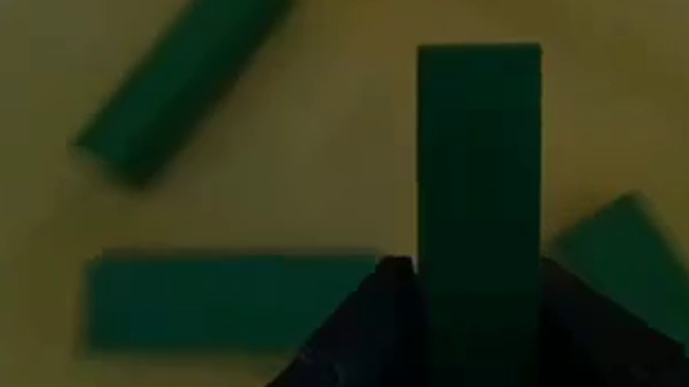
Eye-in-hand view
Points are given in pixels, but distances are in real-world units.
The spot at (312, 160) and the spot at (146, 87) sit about 5.0 cm from each other.
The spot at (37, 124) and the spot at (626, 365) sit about 19.5 cm from each other.
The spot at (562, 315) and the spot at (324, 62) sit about 14.9 cm from each other.
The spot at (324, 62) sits 21.9 cm from the camera.
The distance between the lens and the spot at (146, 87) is 19.4 cm.
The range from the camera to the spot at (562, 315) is 8.3 cm.
